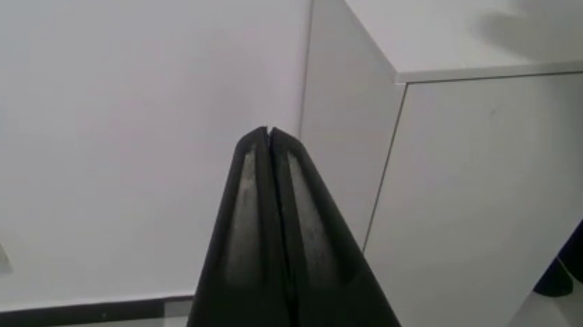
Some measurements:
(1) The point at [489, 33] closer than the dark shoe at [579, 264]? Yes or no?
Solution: Yes
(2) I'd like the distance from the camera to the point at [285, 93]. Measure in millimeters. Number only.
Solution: 679
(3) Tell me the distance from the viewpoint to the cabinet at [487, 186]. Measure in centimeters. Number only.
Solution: 46.9
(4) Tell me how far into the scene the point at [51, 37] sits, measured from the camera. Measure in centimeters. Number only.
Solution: 54.4
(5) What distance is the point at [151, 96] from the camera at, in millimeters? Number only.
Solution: 633
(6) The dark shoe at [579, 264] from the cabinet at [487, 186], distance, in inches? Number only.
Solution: 16.4
